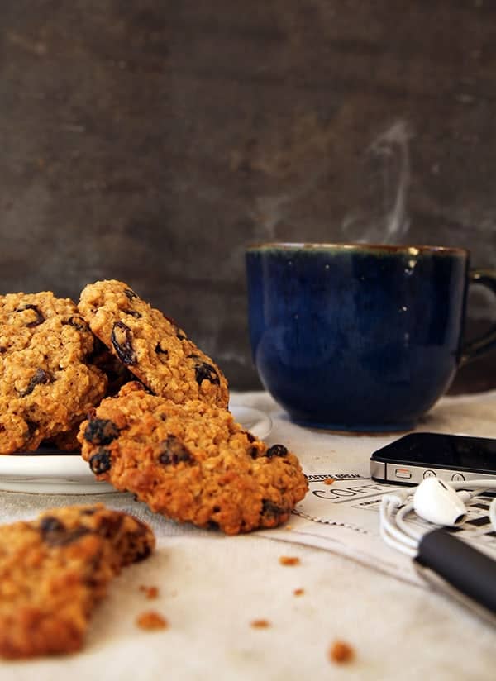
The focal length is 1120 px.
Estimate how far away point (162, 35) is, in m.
0.630
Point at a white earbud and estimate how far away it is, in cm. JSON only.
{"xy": [439, 503], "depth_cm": 36.7}
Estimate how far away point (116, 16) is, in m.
0.624
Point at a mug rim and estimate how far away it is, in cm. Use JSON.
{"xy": [355, 246], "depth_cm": 49.1}
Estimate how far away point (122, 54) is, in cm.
62.9
